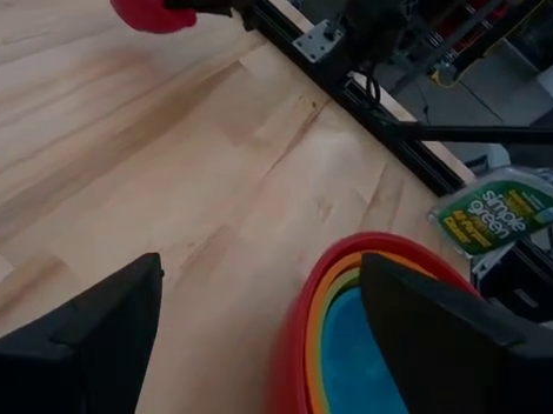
<question>How far is the red bowl at [424, 256] from the end effector fingertips? [m]</question>
<answer>0.284 meters</answer>
<question>how far forward along the gripper's pointing direction is the blue bowl at [359, 382] relative to the finger tips
[m]</question>
<answer>0.149 meters</answer>
<question>Up or down in my own frame, to aim at the blue bowl at [359, 382]?</question>
<answer>down</answer>
<question>Is the blue bowl at [359, 382] on the gripper's right or left side?</question>
<answer>right</answer>
